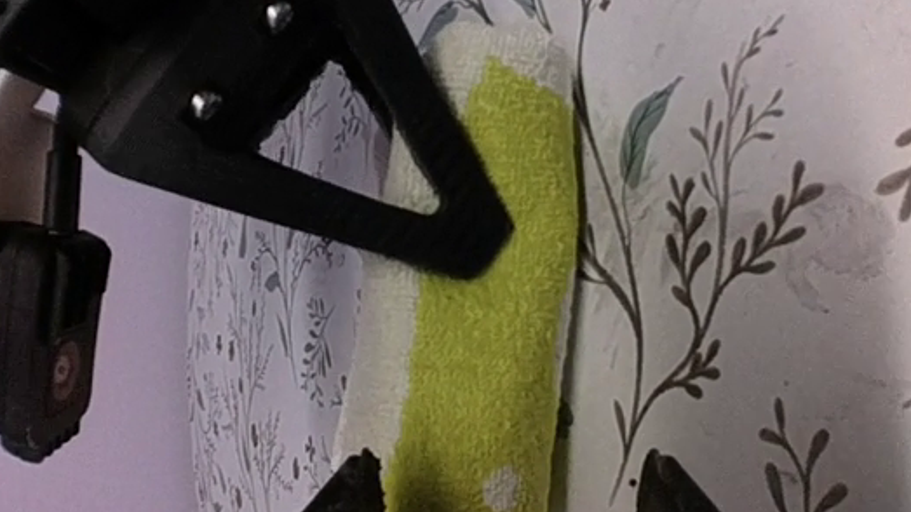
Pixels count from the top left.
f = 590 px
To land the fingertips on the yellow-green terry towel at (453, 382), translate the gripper 1.1 centimeters to the left, 0.4 centimeters up and 2.2 centimeters forward.
